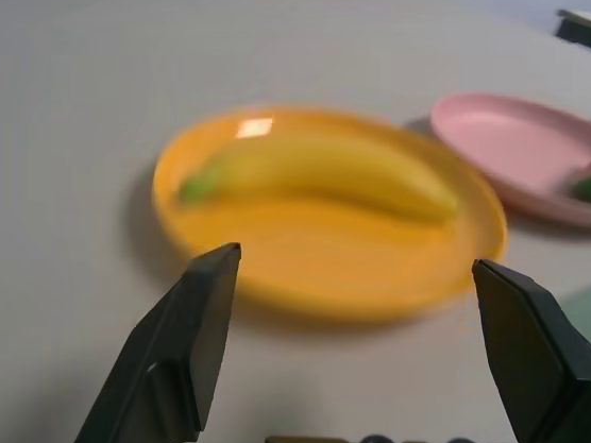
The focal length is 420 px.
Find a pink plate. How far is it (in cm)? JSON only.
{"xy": [527, 146], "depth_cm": 33.5}
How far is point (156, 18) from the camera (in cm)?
47.7
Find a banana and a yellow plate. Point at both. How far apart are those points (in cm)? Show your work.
Banana: at (350, 168), depth ≈ 25.0 cm
Yellow plate: at (321, 258), depth ≈ 21.9 cm
Difference in the image plane ≈ 5.5 cm
Depth difference = 25.0 - 21.9 = 3.1 cm
Total distance = √(difference in the image plane² + depth difference²) = √(5.5² + 3.1²) = 6.3 cm
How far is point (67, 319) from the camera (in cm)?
17.4
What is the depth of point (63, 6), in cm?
47.2
